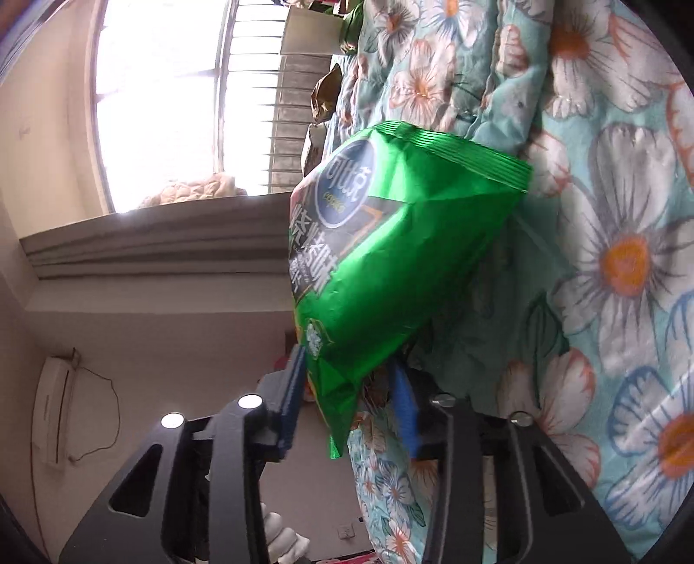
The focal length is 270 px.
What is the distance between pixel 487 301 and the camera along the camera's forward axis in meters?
0.103

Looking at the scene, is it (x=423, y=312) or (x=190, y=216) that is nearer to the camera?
(x=423, y=312)

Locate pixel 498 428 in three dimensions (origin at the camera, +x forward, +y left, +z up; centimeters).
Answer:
(6.7, -5.0, -4.6)

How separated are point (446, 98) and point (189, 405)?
71.83 inches

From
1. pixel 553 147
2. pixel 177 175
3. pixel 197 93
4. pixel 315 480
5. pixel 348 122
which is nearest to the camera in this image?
pixel 553 147

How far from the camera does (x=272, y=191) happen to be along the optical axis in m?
2.335

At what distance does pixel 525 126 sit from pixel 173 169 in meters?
2.694

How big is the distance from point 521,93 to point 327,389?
0.156 metres

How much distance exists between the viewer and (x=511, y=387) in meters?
0.086

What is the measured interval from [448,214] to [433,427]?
6.8 centimetres

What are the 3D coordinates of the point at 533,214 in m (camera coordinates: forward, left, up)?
(0.076, -0.068, 0.026)

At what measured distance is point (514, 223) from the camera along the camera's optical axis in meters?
0.085

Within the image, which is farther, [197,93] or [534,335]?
[197,93]

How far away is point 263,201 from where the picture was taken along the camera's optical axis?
1.303 meters

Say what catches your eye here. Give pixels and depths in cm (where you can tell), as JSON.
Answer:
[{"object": "green chip bag", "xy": [391, 260], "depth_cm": 9.2}, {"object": "quilt", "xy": [607, 217]}]

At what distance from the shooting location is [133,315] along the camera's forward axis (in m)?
1.089

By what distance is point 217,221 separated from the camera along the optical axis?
1326mm

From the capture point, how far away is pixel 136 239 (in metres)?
1.151
